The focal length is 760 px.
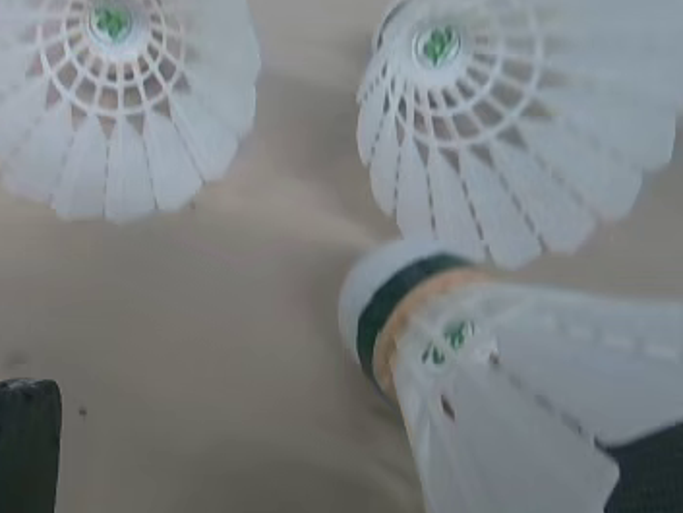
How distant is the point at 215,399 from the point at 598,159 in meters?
0.091

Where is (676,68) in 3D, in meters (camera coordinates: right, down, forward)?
(0.062, -0.035, 0.156)

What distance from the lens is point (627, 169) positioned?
15.9 cm

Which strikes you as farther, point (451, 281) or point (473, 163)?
point (473, 163)

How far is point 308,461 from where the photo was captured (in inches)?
4.64

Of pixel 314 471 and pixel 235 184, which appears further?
pixel 235 184

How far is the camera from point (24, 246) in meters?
0.153

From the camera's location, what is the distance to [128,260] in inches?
5.99

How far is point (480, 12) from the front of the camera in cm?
16.7

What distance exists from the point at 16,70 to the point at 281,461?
106 millimetres

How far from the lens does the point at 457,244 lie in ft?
0.522

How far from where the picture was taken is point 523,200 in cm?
16.1

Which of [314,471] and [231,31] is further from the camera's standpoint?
[231,31]

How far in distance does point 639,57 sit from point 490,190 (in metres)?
0.037

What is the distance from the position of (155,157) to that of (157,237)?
0.018 metres

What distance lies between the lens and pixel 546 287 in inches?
5.84

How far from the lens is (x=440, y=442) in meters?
0.099

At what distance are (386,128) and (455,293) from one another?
0.184 feet

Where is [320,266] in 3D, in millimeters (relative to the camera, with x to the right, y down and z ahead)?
(-5, 2, 155)

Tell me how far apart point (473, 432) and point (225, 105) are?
0.103 meters

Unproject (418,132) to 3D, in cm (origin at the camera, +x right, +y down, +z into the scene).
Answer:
(1.5, -2.5, 16.5)
